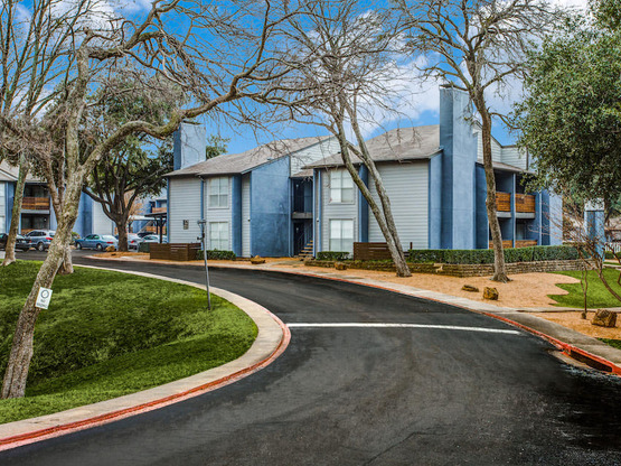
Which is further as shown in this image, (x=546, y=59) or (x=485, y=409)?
(x=546, y=59)

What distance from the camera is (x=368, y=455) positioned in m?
6.10

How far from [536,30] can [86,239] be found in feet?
135

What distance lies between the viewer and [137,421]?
7.38 m

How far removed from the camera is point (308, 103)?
41.9 feet

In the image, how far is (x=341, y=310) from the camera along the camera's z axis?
17004mm

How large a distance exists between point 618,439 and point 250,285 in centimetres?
1735

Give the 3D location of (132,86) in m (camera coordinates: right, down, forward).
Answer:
(-5.31, -4.36, 15.76)

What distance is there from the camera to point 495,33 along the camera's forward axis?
77.3ft

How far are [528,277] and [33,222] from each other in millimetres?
50693

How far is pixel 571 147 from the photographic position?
13613 millimetres

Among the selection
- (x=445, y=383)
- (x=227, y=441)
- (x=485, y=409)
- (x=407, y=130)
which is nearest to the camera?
(x=227, y=441)

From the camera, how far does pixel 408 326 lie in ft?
47.9

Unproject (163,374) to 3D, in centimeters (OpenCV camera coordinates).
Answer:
(-282, 273, 1014)

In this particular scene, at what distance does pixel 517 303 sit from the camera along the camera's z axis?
19789mm

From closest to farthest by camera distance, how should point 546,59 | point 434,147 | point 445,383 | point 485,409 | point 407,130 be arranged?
point 485,409
point 445,383
point 546,59
point 434,147
point 407,130

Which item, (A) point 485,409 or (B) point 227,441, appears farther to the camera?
(A) point 485,409

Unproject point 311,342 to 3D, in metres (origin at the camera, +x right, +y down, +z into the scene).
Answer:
(0.03, 2.66, 12.69)

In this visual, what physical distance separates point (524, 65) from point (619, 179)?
355 inches

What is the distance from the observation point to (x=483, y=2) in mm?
22771

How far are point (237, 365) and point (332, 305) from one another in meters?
7.80

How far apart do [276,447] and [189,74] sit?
34.4 feet

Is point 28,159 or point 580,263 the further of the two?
point 580,263
